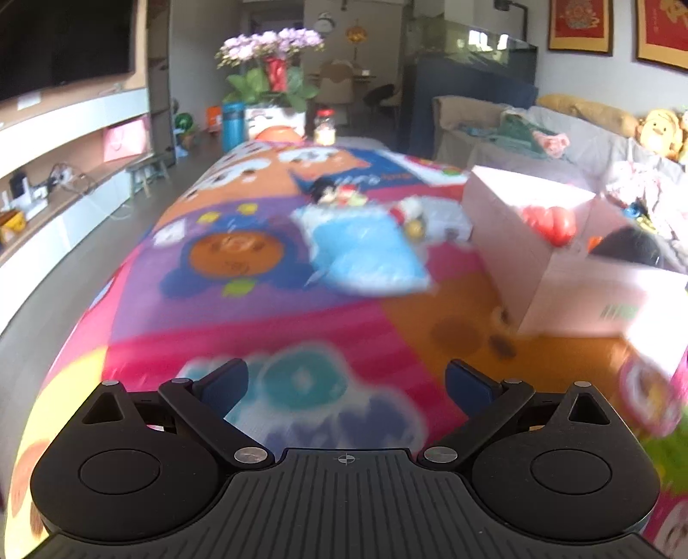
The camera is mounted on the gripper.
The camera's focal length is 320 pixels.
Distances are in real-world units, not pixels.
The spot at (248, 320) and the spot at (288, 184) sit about 242 mm from each other.
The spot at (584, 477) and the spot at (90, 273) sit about 1611 mm from each other.
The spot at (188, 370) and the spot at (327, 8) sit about 5794 mm from each other.
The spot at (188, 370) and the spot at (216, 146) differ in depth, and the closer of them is the spot at (188, 370).
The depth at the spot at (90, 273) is 1116 mm.
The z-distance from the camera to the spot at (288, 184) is 397 mm.
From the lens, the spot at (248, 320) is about 210 mm away.
